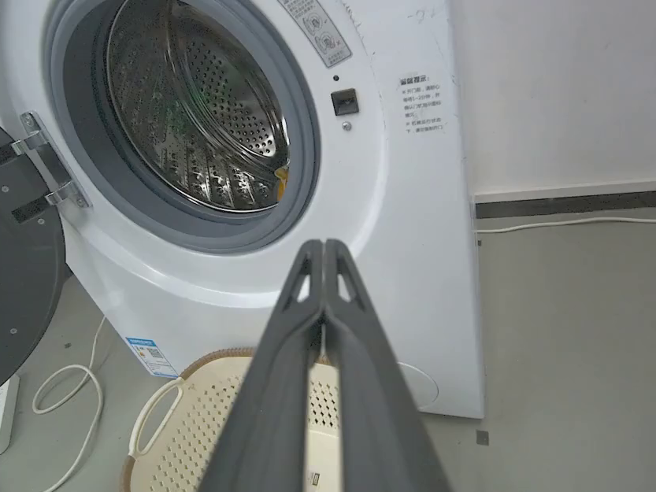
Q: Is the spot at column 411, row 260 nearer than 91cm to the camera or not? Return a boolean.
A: True
